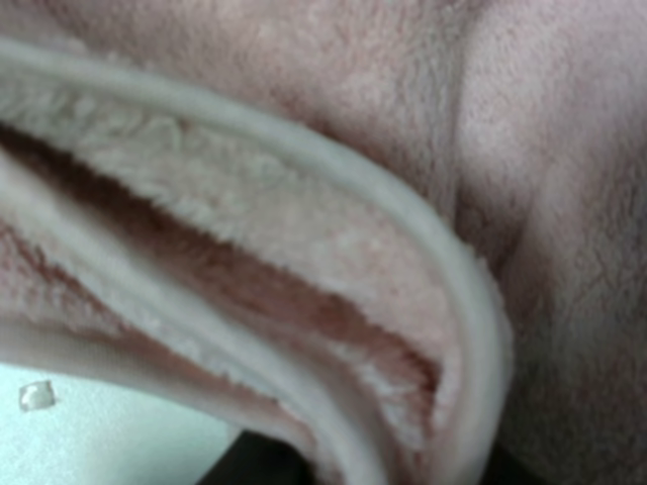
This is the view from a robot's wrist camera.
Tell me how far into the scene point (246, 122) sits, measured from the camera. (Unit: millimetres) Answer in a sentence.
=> Relative to the camera, point (246, 122) sits at a depth of 95 mm.
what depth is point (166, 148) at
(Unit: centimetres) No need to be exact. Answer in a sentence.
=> Point (166, 148) sits 9 cm from the camera.
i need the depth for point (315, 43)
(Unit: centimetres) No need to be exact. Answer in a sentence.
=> Seen from the camera, point (315, 43) lies at a depth of 10 cm.
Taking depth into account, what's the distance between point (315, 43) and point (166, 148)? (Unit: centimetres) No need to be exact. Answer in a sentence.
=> The real-world distance between point (315, 43) and point (166, 148) is approximately 3 cm.
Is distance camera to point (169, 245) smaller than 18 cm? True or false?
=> True.
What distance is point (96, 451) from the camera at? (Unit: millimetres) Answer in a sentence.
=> Along the camera's viewing axis, point (96, 451) is 110 mm out.
